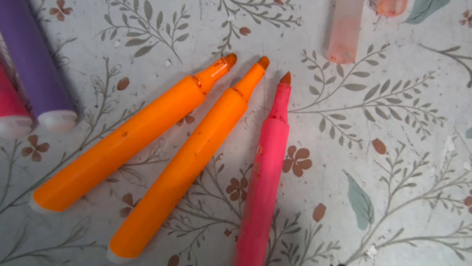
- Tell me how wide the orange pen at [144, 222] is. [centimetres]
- I'd estimate 1.5 centimetres.
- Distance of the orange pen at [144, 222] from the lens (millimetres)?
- I'd say 106 millimetres.
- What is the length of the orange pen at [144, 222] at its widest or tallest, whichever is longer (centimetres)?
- It's about 12.2 centimetres long.
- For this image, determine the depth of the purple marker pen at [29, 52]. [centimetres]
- About 11.4 centimetres from the camera.
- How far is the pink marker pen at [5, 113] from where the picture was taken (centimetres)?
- The depth is 10.9 centimetres.
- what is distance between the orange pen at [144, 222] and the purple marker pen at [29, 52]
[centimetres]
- Just about 10.3 centimetres.
